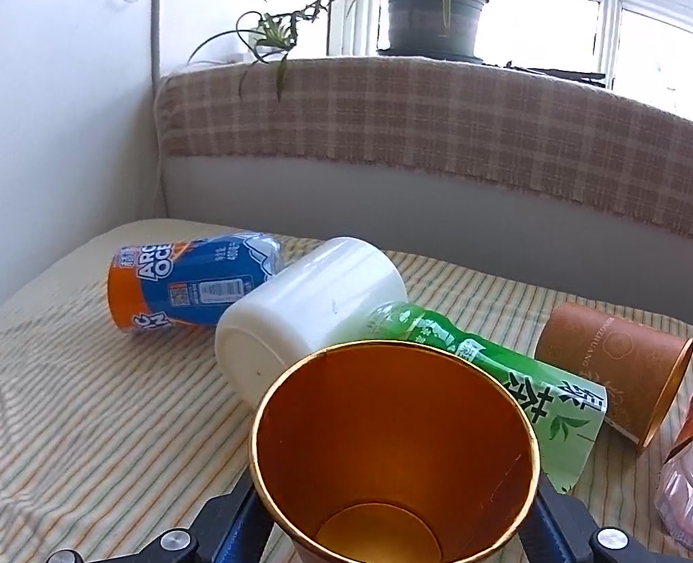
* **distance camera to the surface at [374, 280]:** 8.8in
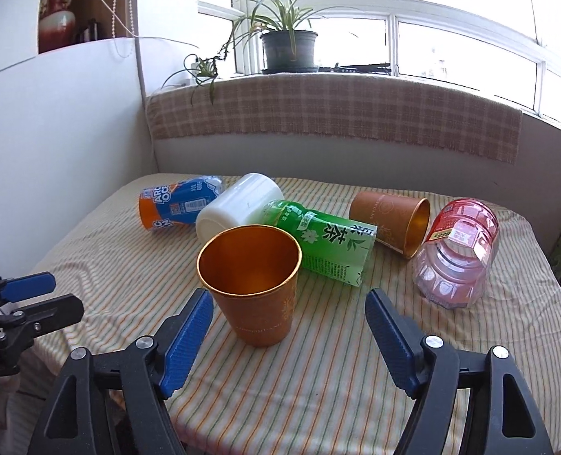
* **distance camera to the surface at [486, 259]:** 6.2in
